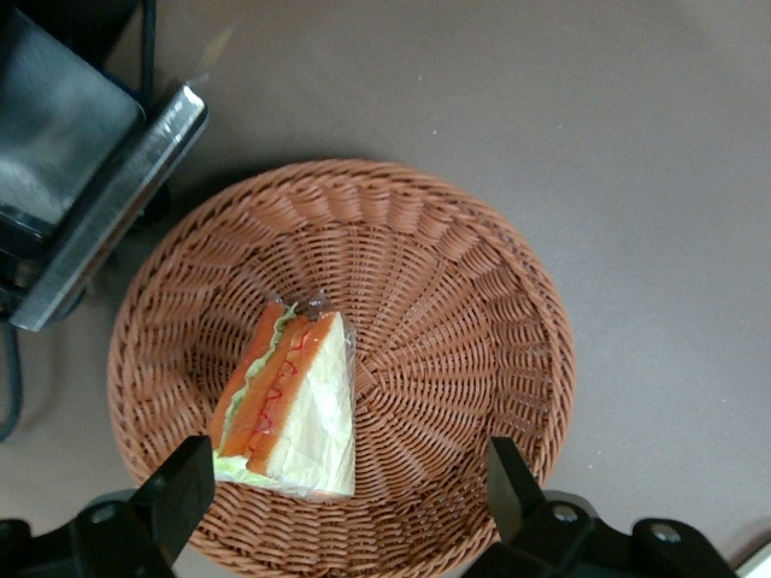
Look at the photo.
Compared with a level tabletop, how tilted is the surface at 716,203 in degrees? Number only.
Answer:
0
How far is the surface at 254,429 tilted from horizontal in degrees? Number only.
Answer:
70
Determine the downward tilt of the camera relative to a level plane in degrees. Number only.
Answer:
78
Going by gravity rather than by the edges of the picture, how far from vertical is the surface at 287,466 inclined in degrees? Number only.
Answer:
19
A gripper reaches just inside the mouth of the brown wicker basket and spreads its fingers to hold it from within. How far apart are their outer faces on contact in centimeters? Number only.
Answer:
26
